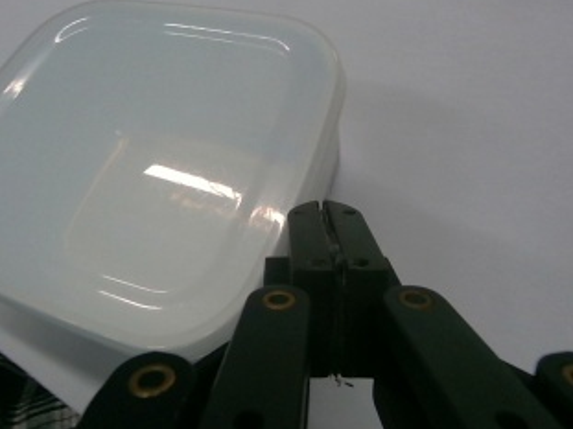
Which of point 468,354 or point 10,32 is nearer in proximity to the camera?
point 468,354

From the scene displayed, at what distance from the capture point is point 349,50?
210mm

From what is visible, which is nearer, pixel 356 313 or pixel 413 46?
pixel 356 313

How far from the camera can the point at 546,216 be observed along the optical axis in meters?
0.158

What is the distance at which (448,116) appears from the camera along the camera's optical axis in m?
0.184

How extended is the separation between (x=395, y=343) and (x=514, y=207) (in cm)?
12.4

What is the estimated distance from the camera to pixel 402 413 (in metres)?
0.066

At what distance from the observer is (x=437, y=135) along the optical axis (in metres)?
0.182

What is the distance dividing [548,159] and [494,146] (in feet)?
0.070

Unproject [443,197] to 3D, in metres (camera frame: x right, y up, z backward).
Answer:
(0.066, 0.007, -0.169)

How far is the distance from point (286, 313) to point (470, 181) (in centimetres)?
13.3

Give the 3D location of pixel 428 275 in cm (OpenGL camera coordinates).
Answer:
(5.6, -2.4, -15.8)

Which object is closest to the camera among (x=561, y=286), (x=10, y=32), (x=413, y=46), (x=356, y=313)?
(x=356, y=313)

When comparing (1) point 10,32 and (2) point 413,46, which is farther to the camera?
(1) point 10,32

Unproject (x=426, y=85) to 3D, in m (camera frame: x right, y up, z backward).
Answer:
(0.068, 0.063, -0.193)

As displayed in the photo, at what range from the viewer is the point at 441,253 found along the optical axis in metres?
0.160

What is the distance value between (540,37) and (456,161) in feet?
0.268

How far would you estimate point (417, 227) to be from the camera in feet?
0.545

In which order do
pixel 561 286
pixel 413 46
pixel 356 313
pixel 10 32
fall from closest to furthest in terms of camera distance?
pixel 356 313, pixel 561 286, pixel 413 46, pixel 10 32

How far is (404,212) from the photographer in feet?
0.557

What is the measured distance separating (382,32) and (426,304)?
182mm

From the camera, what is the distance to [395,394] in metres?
0.069

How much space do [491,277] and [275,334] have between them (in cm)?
12.1
